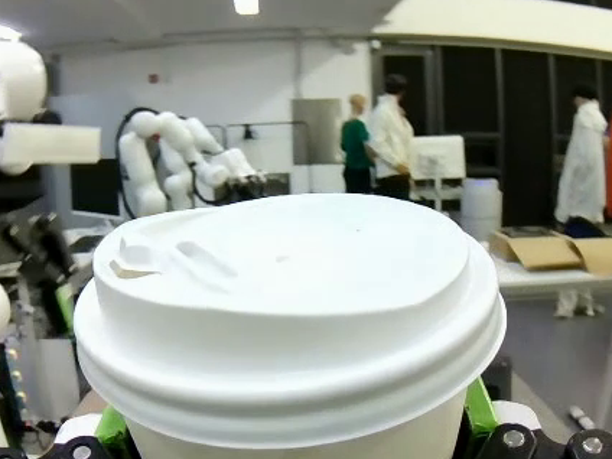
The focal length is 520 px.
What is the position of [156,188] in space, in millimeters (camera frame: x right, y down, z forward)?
(-641, -177, 2203)

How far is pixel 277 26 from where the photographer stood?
6.030 meters

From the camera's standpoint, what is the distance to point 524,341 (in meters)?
3.335

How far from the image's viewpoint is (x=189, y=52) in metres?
6.208

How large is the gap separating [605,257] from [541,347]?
5.838 feet

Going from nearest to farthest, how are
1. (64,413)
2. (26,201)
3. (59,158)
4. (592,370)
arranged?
1. (59,158)
2. (26,201)
3. (64,413)
4. (592,370)

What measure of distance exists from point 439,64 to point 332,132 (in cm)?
160.8

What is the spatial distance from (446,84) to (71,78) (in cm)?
476.4

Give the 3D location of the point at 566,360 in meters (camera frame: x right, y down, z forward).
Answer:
(1.634, 0.810, 2.953)

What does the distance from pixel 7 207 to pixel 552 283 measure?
1.626 metres

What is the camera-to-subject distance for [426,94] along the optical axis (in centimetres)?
628.0

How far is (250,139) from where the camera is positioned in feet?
20.887

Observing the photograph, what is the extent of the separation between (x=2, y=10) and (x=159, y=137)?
9.206ft

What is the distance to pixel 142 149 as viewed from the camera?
2.158 m

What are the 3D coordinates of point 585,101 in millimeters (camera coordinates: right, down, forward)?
(1972, -887, 3277)

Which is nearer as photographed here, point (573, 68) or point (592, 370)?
point (592, 370)

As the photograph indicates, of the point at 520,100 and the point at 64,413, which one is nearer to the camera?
the point at 64,413

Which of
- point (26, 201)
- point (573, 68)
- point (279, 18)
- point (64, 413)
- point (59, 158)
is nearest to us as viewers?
point (59, 158)

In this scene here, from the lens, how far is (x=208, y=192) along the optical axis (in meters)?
2.381

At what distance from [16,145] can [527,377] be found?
3.062 m

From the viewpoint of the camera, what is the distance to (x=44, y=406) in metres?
2.241

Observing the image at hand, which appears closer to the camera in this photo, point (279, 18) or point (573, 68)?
point (279, 18)

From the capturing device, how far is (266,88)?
6317mm
